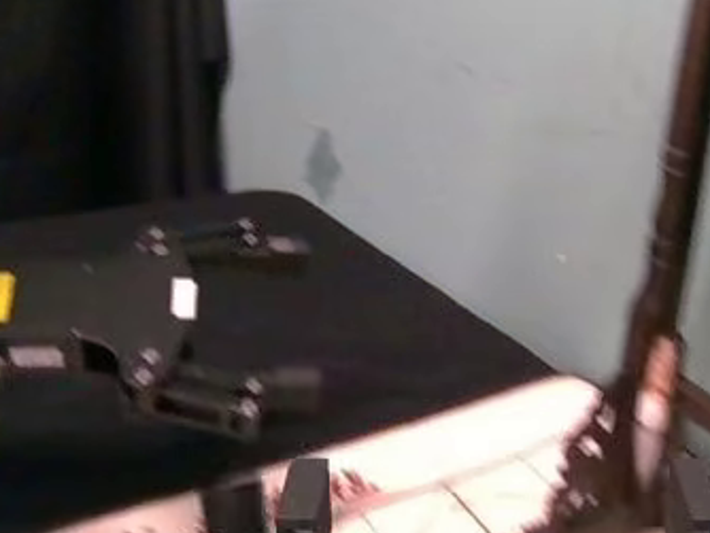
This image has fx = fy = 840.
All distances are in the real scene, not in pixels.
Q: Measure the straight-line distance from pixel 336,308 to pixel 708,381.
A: 27.9 centimeters
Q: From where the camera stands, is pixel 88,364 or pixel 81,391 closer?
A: pixel 88,364
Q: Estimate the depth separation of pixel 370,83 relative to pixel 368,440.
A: 22.6 centimeters
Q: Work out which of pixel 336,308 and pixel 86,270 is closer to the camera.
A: pixel 86,270
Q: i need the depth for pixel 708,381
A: 46.5 centimeters
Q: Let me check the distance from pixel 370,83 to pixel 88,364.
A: 43.0 centimeters
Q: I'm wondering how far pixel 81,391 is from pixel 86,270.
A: 19.0 centimeters
